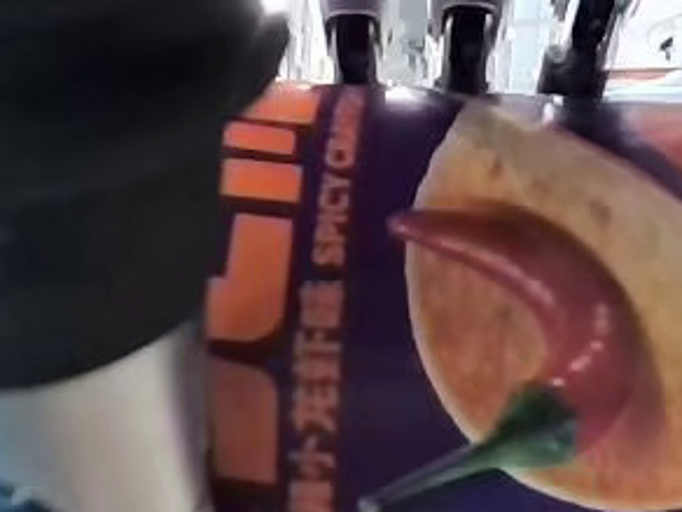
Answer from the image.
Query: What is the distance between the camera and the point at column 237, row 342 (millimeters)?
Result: ~90 mm.
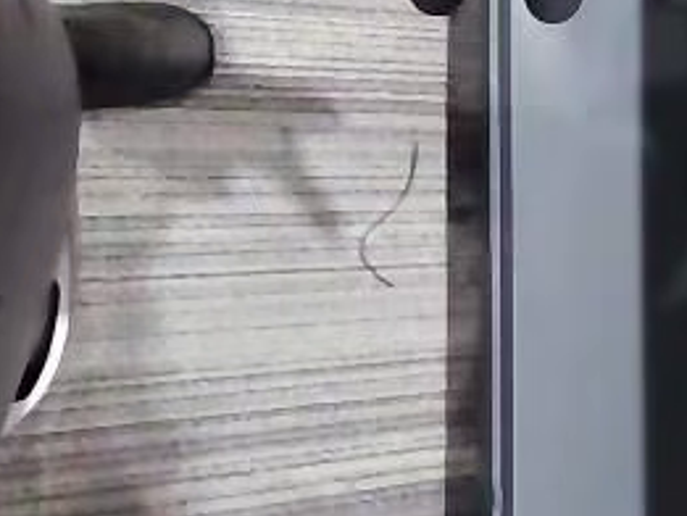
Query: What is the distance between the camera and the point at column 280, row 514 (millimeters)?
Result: ~631 mm.
